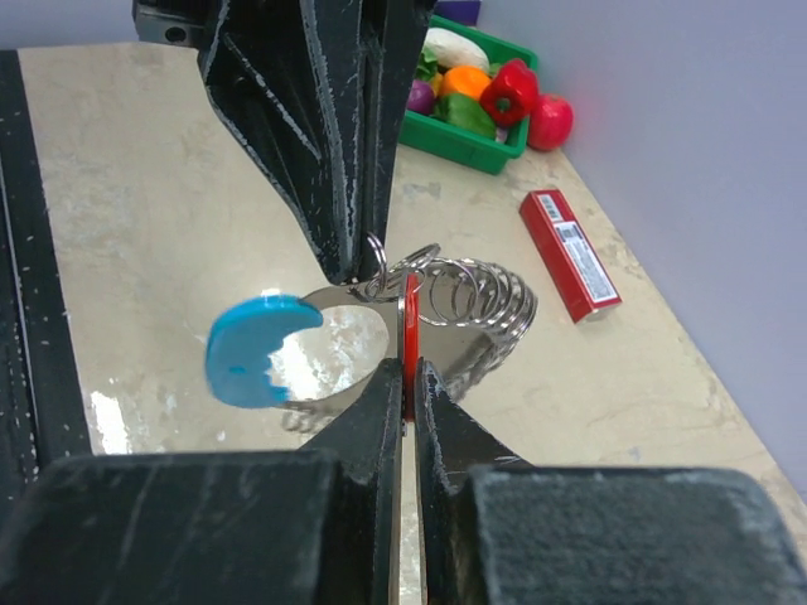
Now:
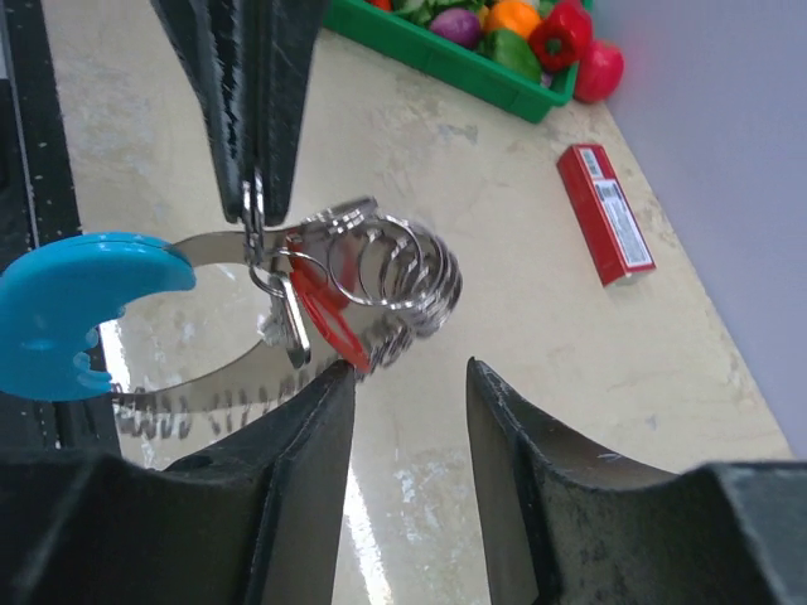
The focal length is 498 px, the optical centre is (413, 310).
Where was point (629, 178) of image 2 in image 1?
[591, 217]
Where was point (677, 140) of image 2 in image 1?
[630, 178]
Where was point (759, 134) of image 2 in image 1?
[701, 168]
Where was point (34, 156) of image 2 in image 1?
[22, 250]
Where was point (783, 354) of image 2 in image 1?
[757, 374]
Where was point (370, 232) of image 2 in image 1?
moved
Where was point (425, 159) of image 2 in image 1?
[391, 218]
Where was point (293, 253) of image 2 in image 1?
moved
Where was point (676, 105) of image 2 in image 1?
[624, 146]
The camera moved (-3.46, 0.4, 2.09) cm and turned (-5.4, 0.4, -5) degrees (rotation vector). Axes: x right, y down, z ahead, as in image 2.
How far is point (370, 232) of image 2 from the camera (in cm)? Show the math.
Same point in image 1: it moved, so can't triangulate
Depth by eye ≈ 12.3 cm
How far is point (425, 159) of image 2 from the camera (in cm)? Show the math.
Same point in image 1: (391, 218)
Lens distortion: small
With the camera's turn undone = (391, 218) rotated by (5.4, -0.4, 5) degrees = (397, 167)
Parallax in x = 397 − 425 = -28 px
Pixels from centre = 397 − 413 = -16 px
Depth = (focal length × move right − pixels from centre × move ahead) ÷ parallax = (498 × (-3.46) − (-16) × 2.09) ÷ (-28) = (-1723.08 − (-33.44)) ÷ (-28) = -1689.64 ÷ (-28) = 60.3 cm
